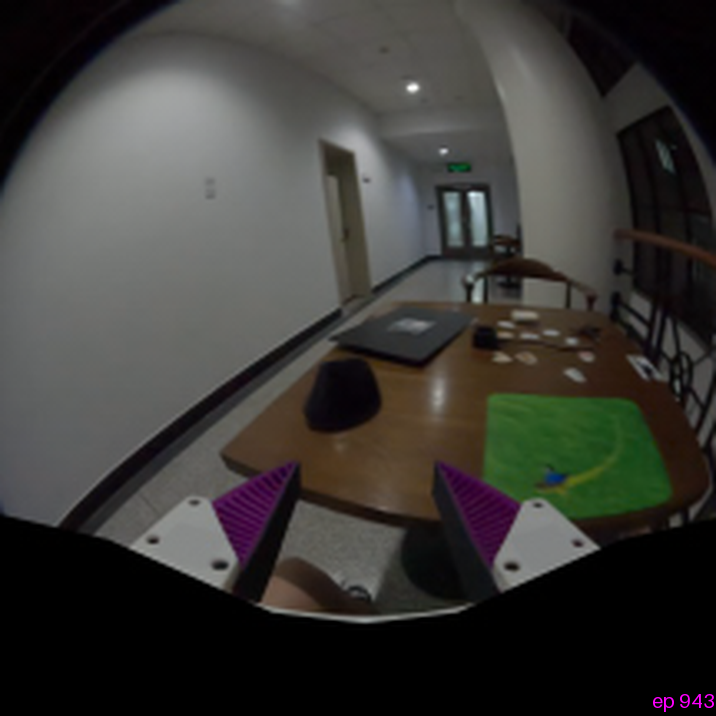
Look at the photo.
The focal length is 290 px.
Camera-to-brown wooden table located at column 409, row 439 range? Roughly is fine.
33 cm.
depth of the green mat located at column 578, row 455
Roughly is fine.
24 cm from the camera.
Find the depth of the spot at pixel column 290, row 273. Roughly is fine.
Somewhere near 231 cm.
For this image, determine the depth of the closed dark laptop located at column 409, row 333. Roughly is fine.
About 61 cm from the camera.
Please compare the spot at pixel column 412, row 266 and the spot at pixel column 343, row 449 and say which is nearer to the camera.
That's the spot at pixel column 343, row 449.
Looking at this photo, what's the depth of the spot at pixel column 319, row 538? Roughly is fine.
Its depth is about 88 cm.
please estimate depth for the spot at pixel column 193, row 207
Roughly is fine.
It's roughly 136 cm from the lens.
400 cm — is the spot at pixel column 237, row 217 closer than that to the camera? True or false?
True.
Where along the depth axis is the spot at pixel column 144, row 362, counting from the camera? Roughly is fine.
That's 124 cm.
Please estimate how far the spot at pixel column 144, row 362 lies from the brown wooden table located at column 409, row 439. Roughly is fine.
Approximately 151 cm.
